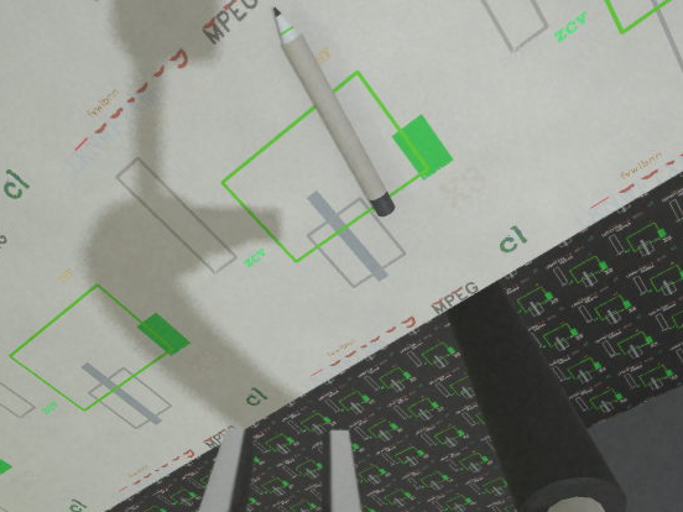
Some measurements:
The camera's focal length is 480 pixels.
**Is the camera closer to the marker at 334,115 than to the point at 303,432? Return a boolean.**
True

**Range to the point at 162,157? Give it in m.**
The depth is 0.290 m.

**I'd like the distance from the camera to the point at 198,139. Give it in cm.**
It's roughly 28.5 cm from the lens.

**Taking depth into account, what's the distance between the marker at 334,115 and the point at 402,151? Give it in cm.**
Roughly 4.9 cm.

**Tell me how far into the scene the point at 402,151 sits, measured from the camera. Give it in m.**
0.292 m.

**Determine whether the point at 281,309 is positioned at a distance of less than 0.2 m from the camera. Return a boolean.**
False

